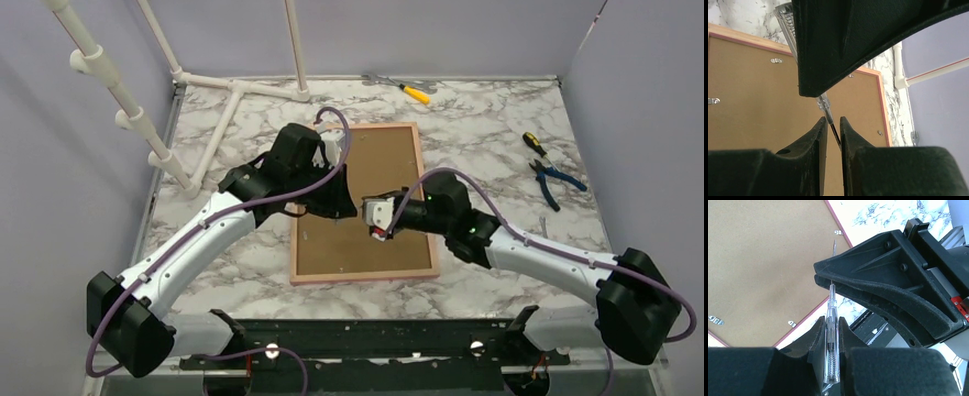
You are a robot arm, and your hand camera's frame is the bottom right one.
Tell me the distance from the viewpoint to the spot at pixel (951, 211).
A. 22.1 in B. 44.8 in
A
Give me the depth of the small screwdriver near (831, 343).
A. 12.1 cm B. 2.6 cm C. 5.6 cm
A
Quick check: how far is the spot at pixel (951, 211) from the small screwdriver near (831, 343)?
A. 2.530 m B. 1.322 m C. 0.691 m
C
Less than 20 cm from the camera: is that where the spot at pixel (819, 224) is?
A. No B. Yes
A
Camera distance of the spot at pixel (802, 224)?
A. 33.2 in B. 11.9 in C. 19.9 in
B
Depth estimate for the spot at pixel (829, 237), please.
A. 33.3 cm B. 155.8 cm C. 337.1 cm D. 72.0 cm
A
